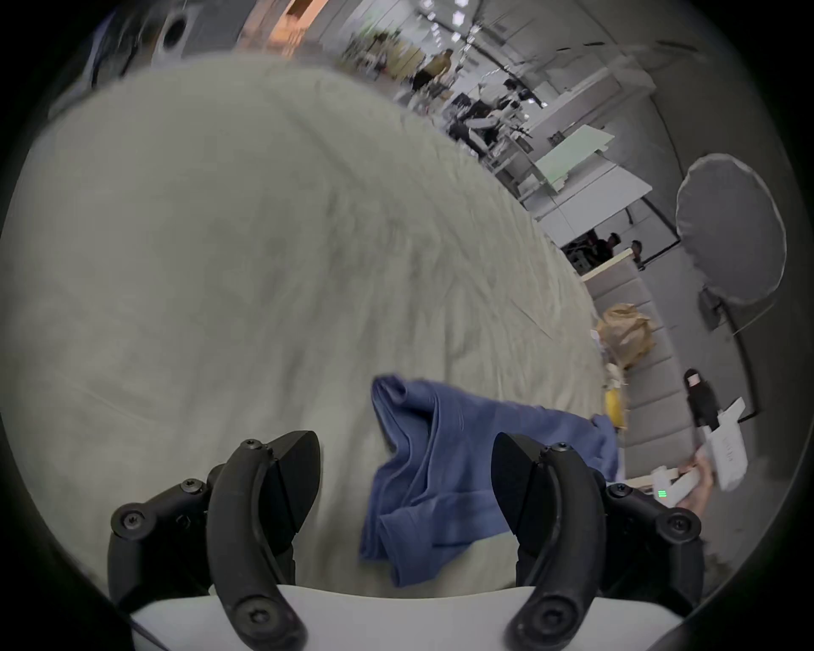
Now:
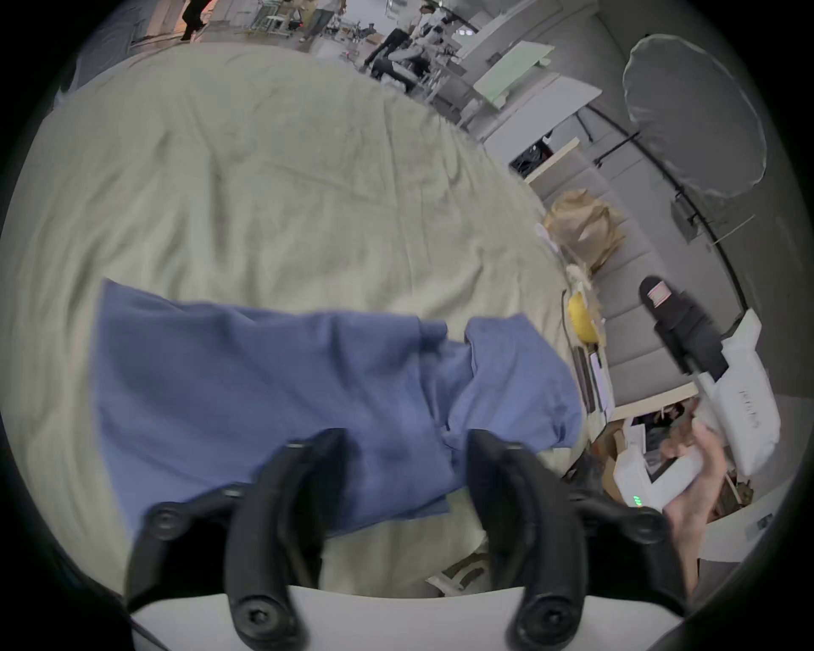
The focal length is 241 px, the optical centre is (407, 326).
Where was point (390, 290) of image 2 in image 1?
[555, 397]
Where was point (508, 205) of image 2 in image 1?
[579, 315]
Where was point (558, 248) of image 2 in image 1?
[604, 349]
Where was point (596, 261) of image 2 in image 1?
[630, 362]
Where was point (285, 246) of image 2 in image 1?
[529, 371]
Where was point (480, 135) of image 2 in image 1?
[536, 214]
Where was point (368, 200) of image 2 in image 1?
[541, 334]
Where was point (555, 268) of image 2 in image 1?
[601, 367]
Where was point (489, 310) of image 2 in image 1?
[578, 407]
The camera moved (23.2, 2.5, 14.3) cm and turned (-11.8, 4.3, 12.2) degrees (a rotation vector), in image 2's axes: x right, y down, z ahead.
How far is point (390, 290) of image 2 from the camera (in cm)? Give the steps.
In image 1: (555, 397)
Lens distortion: too large to triangulate
Depth by eye ≈ 20.6 cm
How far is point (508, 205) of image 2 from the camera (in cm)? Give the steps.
In image 1: (579, 315)
Lens distortion: too large to triangulate
Depth by eye ≈ 56.0 cm
